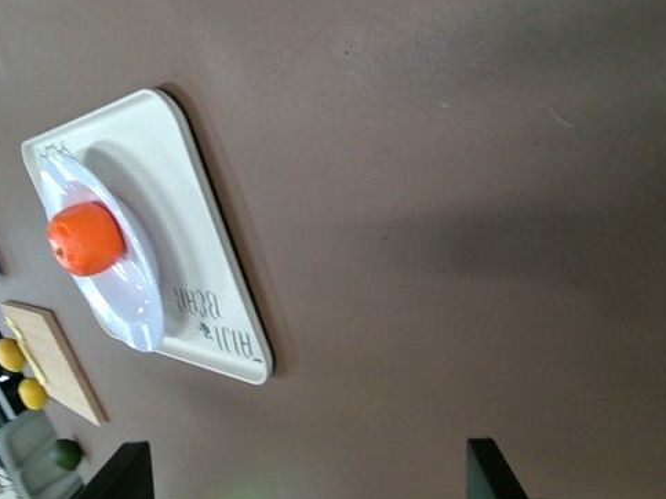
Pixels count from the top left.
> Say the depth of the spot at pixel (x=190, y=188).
approx. 436 millimetres
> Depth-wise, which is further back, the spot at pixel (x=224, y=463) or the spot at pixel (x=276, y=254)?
the spot at pixel (x=224, y=463)
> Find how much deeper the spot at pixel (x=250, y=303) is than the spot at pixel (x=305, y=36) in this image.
approx. 148 millimetres
